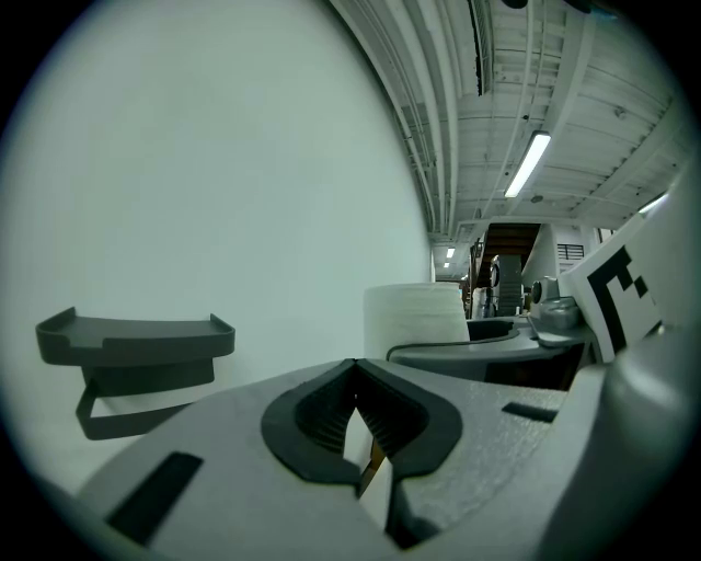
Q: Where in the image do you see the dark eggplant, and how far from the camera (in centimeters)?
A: No dark eggplant in this image
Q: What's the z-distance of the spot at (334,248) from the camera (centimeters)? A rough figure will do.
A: Roughly 43 cm
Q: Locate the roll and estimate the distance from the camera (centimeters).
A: (416,320), 10 cm
